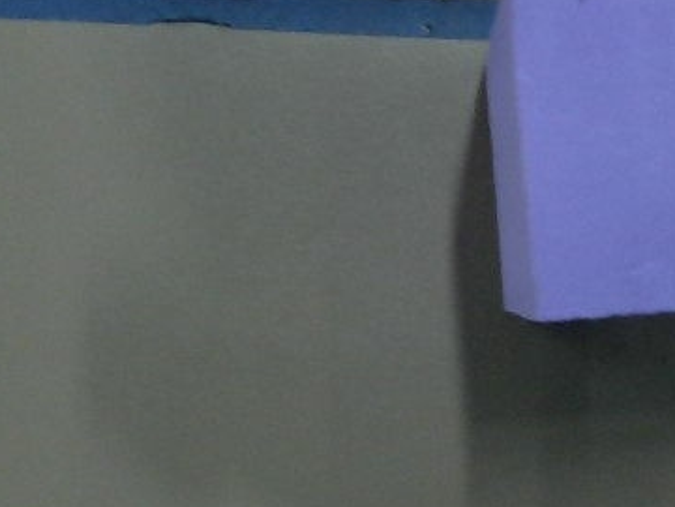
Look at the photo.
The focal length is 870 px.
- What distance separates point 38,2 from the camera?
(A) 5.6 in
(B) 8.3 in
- (B) 8.3 in
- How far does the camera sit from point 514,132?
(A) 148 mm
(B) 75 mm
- (A) 148 mm
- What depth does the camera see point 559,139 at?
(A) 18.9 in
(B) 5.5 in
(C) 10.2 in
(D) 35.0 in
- (B) 5.5 in
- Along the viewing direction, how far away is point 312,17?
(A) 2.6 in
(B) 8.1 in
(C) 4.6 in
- (B) 8.1 in
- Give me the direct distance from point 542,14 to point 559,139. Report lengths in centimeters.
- 2.1 cm
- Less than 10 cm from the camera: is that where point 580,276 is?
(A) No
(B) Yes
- (A) No
